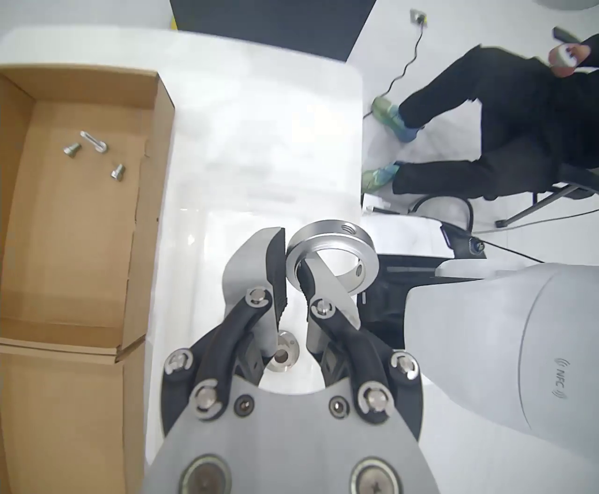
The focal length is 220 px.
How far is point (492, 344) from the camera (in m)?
0.24
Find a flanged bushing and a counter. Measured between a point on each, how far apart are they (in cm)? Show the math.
Flanged bushing: pixel (291, 348), depth ≈ 30.1 cm
Counter: pixel (262, 164), depth ≈ 33.0 cm
Difference in the image plane ≈ 26.4 cm
Depth difference = 33.0 - 30.1 = 2.9 cm
Distance = sqrt(difference in the image plane^2 + depth difference^2) = sqrt(26.4^2 + 2.9^2) = 26.6 cm
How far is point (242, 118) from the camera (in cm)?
32.9
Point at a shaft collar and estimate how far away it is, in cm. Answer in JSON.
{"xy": [322, 233], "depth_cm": 11.3}
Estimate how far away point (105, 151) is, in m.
0.29
